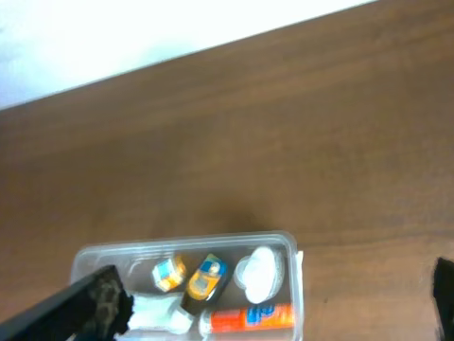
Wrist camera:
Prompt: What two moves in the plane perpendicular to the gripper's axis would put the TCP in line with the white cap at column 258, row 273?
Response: The gripper should go 1 cm to the left and 18 cm down.

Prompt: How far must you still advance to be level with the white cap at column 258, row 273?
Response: About 20 cm, forward only.

